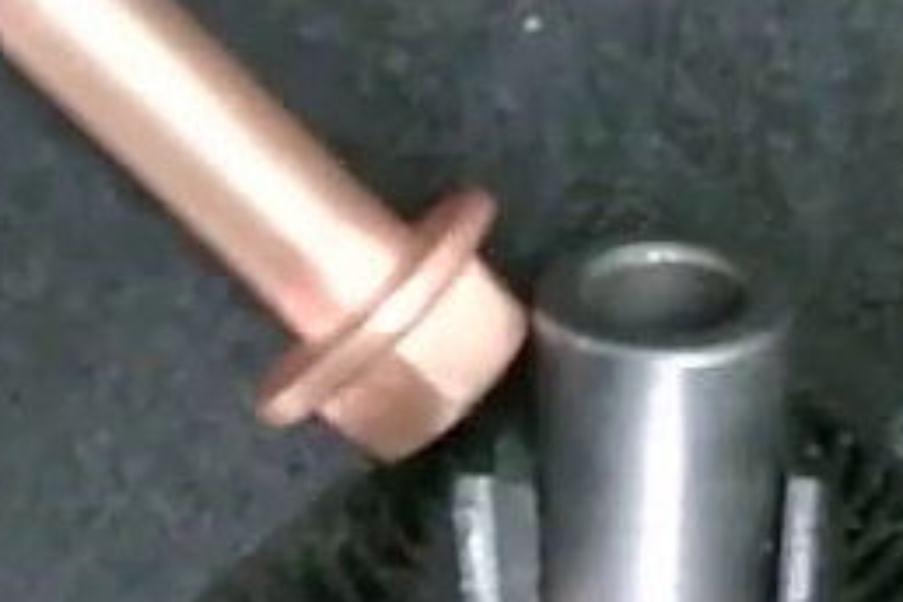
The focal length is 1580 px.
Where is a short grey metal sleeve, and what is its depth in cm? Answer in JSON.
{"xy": [663, 344], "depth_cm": 10.6}
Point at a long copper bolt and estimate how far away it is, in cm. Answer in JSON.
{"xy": [407, 327], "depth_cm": 11.3}
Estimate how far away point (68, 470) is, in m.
0.134
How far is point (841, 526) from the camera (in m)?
0.112
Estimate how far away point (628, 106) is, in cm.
11.9
